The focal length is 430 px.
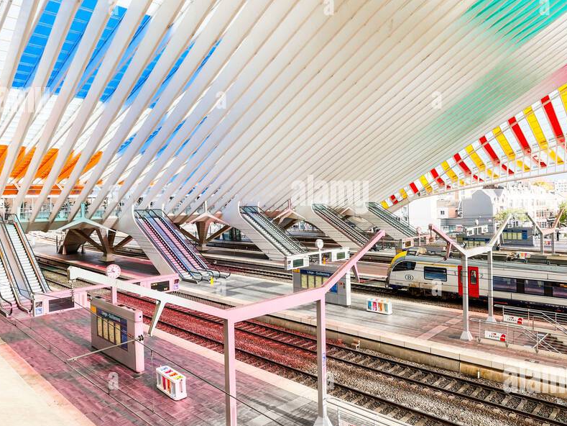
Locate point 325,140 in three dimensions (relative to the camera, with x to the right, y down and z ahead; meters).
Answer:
(2.12, -3.45, 20.73)

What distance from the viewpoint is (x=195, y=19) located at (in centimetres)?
1243

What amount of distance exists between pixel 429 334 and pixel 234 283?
41.8 feet

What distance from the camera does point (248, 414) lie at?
27.3ft

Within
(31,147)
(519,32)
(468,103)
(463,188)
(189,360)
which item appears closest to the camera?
(189,360)

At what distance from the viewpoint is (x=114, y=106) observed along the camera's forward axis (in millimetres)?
15214

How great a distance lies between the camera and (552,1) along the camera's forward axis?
15.8 m

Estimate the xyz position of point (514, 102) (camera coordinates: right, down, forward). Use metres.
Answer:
(13.36, -6.35, 23.69)

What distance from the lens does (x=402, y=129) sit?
74.8 ft

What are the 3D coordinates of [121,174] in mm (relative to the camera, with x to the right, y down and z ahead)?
(-7254, -1711, 20571)

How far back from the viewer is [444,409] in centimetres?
885

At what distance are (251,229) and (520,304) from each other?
1719cm

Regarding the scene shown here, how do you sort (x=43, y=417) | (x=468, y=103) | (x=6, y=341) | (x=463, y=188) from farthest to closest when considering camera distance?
(x=463, y=188), (x=468, y=103), (x=6, y=341), (x=43, y=417)

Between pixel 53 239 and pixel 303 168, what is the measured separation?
4744 cm

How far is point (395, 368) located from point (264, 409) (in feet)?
13.8

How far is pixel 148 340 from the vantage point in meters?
12.8

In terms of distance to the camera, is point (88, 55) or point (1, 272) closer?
point (88, 55)

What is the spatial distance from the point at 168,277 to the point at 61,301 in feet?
34.3

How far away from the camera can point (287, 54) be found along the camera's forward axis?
1430 cm

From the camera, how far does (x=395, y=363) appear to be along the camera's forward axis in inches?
446

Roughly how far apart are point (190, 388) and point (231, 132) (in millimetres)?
11279

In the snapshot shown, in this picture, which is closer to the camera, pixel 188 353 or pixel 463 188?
pixel 188 353

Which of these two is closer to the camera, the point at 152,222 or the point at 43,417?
the point at 43,417
